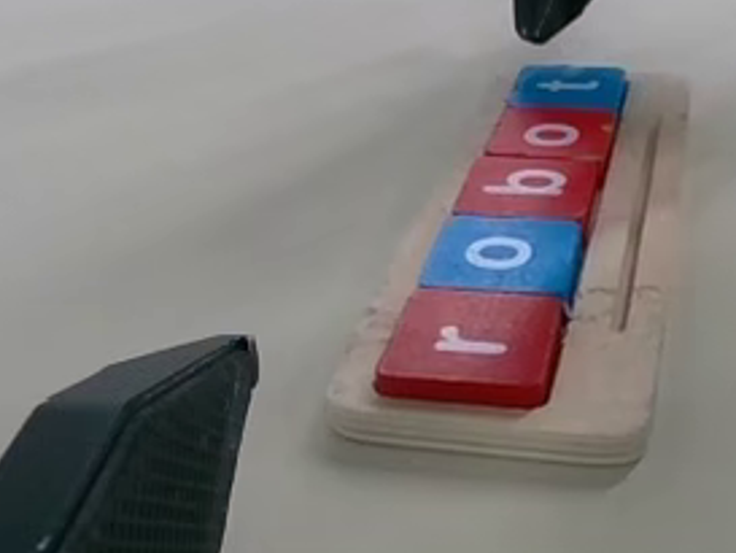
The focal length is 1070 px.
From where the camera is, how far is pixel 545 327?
0.639 feet

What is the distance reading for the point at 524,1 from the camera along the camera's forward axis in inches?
12.35

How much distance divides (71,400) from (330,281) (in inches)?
6.37

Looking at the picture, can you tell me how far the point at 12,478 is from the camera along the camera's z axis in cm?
7.2

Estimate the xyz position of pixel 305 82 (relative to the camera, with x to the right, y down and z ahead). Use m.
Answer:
(-0.019, -0.061, 0.342)

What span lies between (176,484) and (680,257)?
0.172 m

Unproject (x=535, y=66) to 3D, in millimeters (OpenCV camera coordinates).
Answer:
(50, -62, 311)

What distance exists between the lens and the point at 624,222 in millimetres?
234

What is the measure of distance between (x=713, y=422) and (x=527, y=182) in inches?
3.34

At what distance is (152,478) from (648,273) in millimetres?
155

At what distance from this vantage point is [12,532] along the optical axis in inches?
2.65

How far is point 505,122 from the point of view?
0.281 metres

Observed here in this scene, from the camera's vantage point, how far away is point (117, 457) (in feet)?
0.241

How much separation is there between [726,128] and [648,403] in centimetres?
13.2

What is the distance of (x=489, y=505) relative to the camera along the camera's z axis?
0.573ft

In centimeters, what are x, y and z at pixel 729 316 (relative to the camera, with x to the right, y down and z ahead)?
(7.4, 0.8, 21.0)

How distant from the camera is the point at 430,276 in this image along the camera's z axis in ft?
0.708
